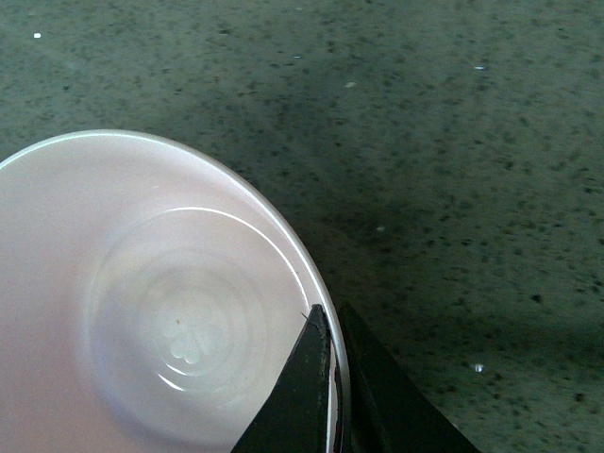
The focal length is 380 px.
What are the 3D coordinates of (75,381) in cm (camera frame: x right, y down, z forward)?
(-8.3, 5.5, 13.6)

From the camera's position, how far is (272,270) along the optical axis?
12.5 centimetres

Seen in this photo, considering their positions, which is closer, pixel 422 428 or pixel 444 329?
pixel 422 428

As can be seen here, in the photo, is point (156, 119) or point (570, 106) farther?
point (156, 119)

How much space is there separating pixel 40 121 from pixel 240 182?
162 mm

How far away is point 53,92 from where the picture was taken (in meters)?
0.187

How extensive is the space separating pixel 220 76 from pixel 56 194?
79mm

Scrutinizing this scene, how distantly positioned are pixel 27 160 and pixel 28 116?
0.120 meters

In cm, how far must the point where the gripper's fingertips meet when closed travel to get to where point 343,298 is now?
2.5

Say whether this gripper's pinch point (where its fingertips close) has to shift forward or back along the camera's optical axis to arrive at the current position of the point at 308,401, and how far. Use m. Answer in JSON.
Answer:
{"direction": "back", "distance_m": 0.035}

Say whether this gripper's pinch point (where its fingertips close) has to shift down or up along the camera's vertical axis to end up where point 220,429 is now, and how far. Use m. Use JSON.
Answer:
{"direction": "down", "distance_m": 0.044}

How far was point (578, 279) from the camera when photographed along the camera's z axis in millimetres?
108

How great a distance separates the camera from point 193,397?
0.129m

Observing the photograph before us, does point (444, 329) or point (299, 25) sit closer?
point (444, 329)

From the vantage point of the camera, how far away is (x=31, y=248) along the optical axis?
0.408 feet

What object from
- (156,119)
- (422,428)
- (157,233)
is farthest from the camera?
(156,119)

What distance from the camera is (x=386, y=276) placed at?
0.123 meters

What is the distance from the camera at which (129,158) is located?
101 millimetres

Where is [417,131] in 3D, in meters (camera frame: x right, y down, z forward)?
(0.039, -0.034, 0.128)

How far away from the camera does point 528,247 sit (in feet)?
0.370

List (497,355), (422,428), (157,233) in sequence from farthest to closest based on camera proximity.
(157,233) → (497,355) → (422,428)

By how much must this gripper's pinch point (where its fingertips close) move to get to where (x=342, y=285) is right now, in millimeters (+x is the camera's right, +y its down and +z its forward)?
(5, -4, 26)

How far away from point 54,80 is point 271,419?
0.205m

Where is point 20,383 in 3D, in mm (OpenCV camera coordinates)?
(-96, 52, 127)

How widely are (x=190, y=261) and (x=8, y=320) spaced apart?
64mm

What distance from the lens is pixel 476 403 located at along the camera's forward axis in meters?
0.110

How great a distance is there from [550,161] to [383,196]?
5.1 centimetres
